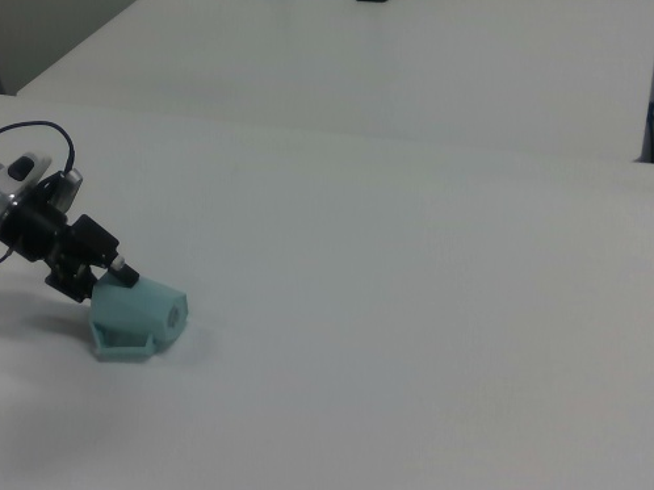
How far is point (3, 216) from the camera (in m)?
0.999
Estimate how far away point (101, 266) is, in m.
0.994
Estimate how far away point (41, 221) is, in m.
0.998
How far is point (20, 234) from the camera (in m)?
0.992
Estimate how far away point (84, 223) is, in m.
0.985
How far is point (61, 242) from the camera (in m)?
1.002
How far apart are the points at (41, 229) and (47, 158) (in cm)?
9.8
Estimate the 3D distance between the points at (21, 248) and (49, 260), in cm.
4.9
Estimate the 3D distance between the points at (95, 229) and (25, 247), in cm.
9.2
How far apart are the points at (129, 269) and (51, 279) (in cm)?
12.8
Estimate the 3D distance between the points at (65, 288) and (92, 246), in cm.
11.5
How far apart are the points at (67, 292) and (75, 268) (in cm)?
5.5
